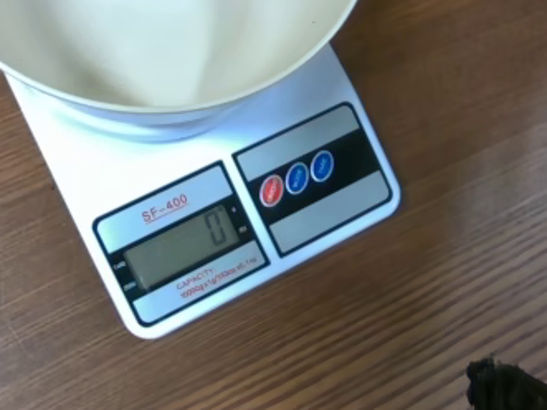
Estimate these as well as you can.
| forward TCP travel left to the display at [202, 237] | 0.15 metres |
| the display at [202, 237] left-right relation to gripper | left |
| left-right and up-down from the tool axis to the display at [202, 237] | left 0.01 metres; down 0.06 metres |
